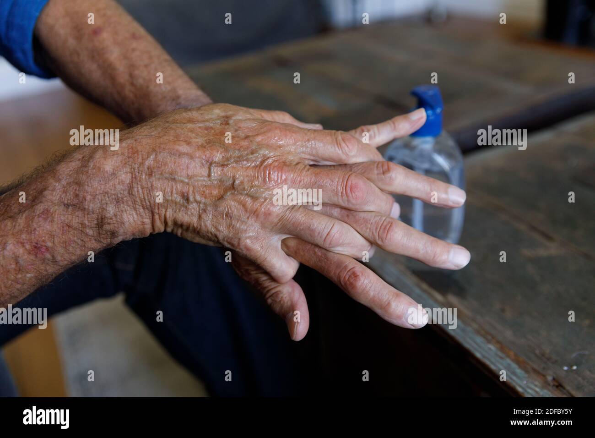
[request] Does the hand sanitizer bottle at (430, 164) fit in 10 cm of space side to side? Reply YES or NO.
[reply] YES
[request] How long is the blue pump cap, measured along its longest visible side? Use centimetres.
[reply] 4.5 cm
